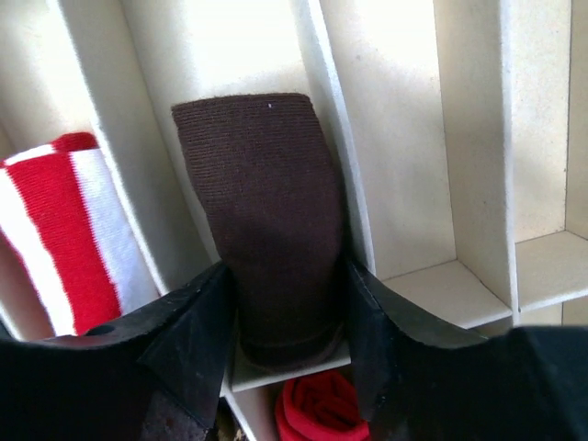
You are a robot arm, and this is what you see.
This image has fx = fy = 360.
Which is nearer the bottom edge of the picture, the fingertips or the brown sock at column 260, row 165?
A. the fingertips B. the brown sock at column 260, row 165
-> A.
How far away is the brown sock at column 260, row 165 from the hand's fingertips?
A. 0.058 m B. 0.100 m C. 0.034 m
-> A.
